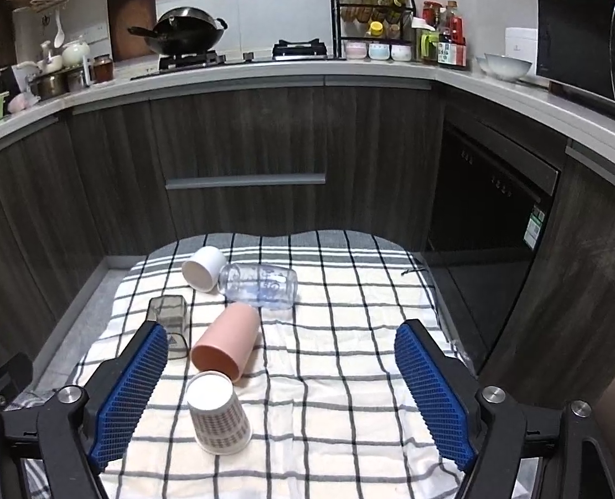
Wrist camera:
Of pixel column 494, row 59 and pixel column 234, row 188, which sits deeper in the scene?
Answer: pixel column 234, row 188
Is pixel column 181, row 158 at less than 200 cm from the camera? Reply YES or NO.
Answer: YES
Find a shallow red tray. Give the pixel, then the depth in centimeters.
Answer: I don't see the shallow red tray anywhere in the frame.
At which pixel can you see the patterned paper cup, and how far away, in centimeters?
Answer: column 218, row 412, 30.9 cm
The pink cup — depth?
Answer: roughly 42.0 cm
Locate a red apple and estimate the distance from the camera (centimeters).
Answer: I can't tell, because I don't see any red apple.
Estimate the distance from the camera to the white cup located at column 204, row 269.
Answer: roughly 56.6 cm
